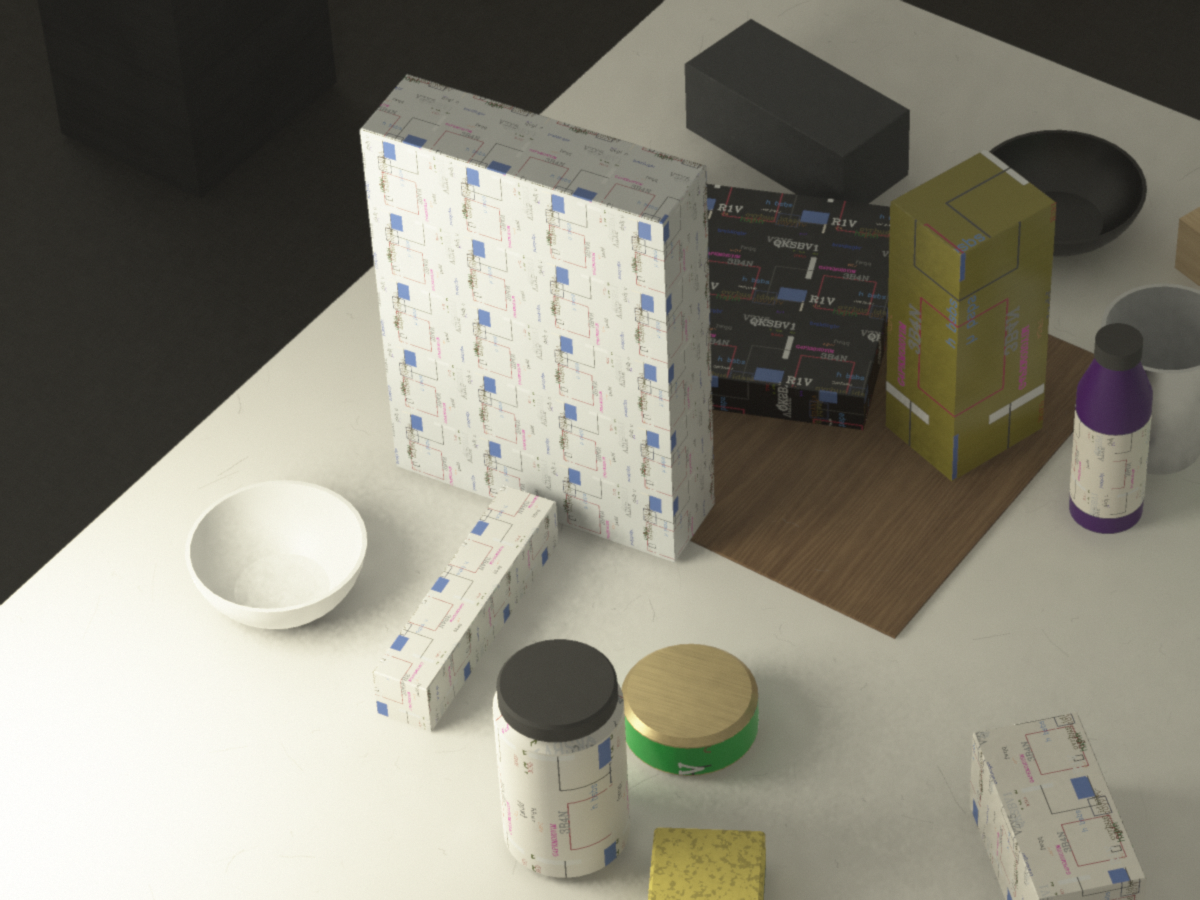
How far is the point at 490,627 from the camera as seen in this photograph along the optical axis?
242.1 cm

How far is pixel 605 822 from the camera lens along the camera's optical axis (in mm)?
2264

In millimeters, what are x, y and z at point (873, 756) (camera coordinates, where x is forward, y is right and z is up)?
(2353, 168, -189)

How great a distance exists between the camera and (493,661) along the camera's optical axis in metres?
2.42

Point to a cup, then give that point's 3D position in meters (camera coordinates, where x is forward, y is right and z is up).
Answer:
(1167,368), at (2.529, 0.376, 0.054)

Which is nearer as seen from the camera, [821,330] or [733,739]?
[733,739]

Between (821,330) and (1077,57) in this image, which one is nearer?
(821,330)

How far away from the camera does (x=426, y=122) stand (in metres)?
2.34

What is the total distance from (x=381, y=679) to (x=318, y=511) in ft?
0.53

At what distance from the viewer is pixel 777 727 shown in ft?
7.78

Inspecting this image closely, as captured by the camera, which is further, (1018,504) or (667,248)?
(1018,504)

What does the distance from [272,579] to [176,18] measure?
1.35 meters

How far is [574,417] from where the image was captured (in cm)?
242.1

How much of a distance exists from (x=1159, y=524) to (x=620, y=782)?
44.3 cm

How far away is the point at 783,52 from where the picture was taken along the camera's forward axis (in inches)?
107.96

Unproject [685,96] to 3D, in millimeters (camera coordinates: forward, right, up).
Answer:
(2760, 62, 255)

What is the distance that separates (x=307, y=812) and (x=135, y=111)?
5.351 ft

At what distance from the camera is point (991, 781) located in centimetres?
224.7
